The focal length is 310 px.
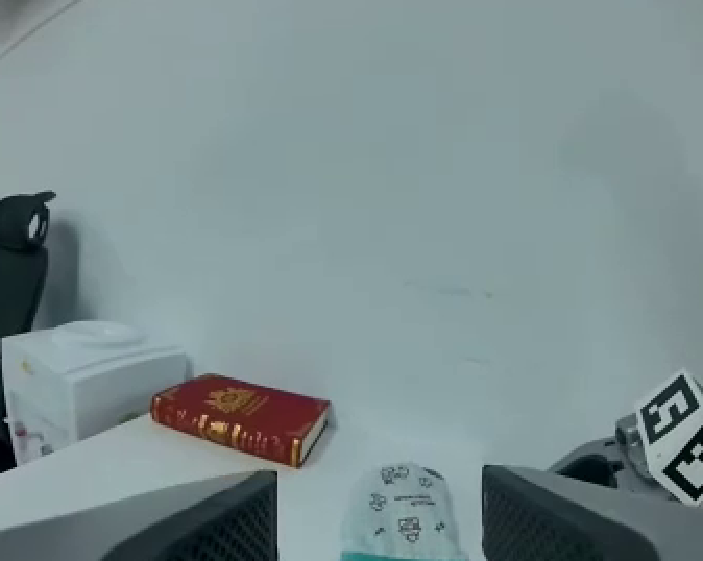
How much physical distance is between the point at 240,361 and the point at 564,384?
65.3 centimetres

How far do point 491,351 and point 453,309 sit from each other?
10.4 cm

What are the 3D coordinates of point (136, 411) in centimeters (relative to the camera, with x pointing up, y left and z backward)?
(-24.1, 41.7, -52.0)

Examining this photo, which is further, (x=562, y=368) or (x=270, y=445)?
(x=562, y=368)

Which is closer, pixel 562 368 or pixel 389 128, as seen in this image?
pixel 562 368

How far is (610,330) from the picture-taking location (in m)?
0.469

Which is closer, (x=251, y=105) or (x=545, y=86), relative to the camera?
(x=545, y=86)

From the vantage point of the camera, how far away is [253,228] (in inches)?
25.74

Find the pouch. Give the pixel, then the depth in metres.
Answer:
[409,528], 0.286 metres

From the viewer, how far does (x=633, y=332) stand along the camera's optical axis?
456 mm

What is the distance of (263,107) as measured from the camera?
26.13 inches

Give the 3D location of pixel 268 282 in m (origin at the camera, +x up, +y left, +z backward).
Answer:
(-0.003, 0.170, -0.640)

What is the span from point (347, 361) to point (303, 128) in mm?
487

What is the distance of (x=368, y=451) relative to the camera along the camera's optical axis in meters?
0.510

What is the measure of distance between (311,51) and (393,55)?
0.614 ft

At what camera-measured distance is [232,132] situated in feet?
2.233

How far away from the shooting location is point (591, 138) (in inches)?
19.29

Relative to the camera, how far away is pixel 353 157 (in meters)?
0.605
